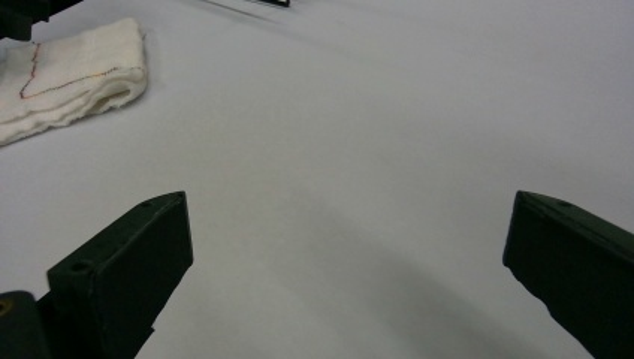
From the camera's viewpoint, the farther of the cloth at (68, 68) and the surface at (379, 144) is the cloth at (68, 68).
Out of the surface at (254, 35) and the surface at (283, 205), the one further from the camera is the surface at (254, 35).
The surface at (521, 275) is at a depth of 8.6 centimeters.
The camera is separated from the surface at (234, 323) by 14.4 centimeters.
The distance from the camera to the surface at (144, 198) is 20.0 centimeters.
